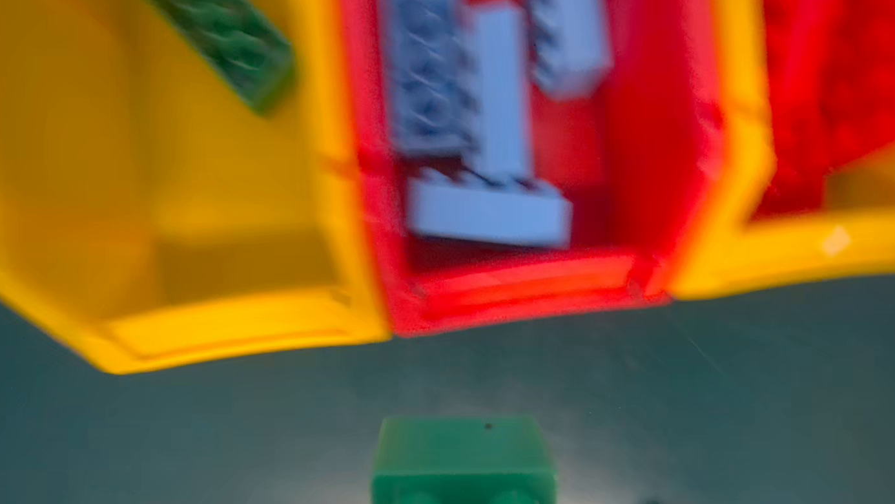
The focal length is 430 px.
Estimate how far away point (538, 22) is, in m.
0.187
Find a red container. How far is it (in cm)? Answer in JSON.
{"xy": [626, 148], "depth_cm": 19.1}
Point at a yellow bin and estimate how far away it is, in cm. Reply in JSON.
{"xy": [156, 218], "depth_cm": 20.7}
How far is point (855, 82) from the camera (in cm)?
18.1
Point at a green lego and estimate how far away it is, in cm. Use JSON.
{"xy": [462, 485], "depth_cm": 7.2}
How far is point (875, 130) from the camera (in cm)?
17.7
